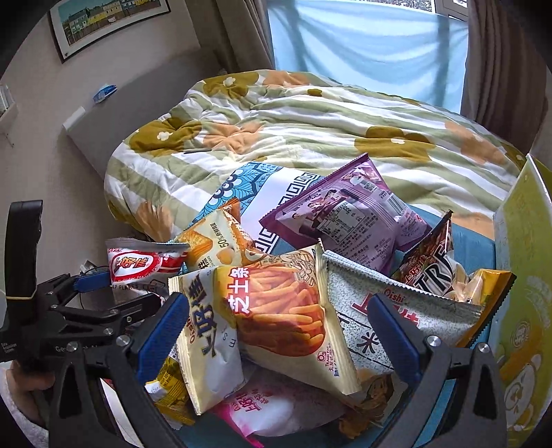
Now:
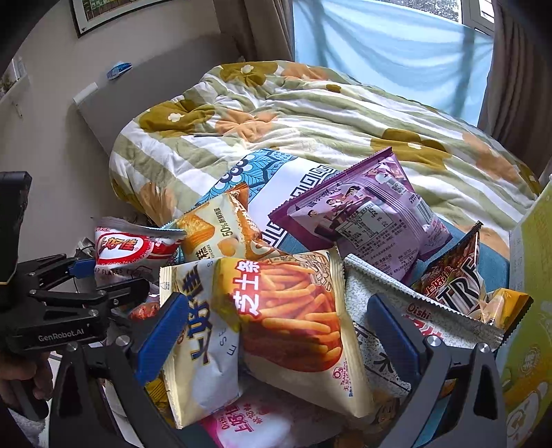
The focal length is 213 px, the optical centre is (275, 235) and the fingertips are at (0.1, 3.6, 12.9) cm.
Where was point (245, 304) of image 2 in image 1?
[238, 305]
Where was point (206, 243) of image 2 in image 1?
[206, 254]
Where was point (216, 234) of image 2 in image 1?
[215, 246]
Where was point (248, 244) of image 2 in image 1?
[243, 252]
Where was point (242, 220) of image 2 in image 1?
[235, 232]
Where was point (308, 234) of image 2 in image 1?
[294, 234]
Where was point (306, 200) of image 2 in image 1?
[291, 206]
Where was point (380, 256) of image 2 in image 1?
[358, 248]
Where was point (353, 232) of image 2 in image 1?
[332, 229]
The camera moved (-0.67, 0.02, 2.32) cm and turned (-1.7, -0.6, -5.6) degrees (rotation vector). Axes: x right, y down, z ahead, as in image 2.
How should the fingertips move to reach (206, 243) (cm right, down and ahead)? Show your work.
Match in image 1: (206, 254)
Lens distortion: small
Corrected for the turn = (206, 254) rotated by (1.7, 0.6, 5.6) degrees = (207, 241)
Shift in y = 241 - 243 = -2 px, too small to triangulate
Depth by eye ≈ 14.7 cm
Right of the camera ≈ -5.0 cm
Down from the camera ≈ 0.6 cm
From the fingertips = (right, down, depth) - fingertips = (-5.0, 0.6, 14.7) - (0.1, 3.6, 12.9) = (-5.1, -3.0, 1.8) cm
Between the fingers? no
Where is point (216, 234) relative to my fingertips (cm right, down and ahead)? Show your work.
Match in image 1: (215, 246)
Lens distortion: small
Corrected for the turn = (215, 246) rotated by (1.7, 0.6, 5.6) degrees = (217, 234)
Shift in x = 217 - 216 = 1 px, too small to triangulate
Depth by eye ≈ 15.0 cm
Right of the camera = (x - centre x) * depth / focal length = (216 - 275) * 15.0 / 213 = -4.2 cm
Down from the camera = (y - centre y) * depth / focal length = (234 - 235) * 15.0 / 213 = -0.1 cm
From the fingertips = (right, down, depth) - fingertips = (-4.2, -0.1, 15.0) - (0.1, 3.6, 12.9) = (-4.3, -3.7, 2.1) cm
Between the fingers? no
